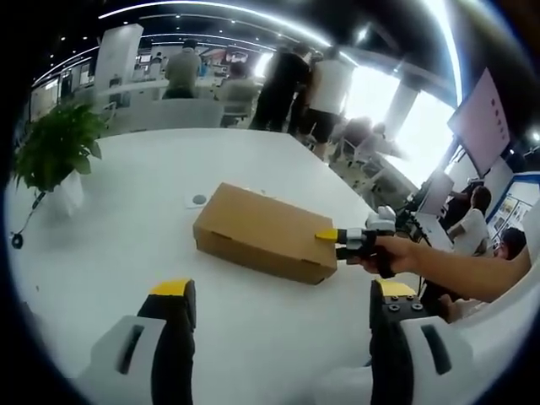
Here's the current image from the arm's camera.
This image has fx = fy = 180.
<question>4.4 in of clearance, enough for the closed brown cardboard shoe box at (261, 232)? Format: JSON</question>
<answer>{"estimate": false}</answer>
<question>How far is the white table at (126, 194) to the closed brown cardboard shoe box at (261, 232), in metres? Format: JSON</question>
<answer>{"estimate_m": 0.435}</answer>
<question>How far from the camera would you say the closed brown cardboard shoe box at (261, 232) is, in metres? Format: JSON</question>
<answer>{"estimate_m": 0.353}</answer>
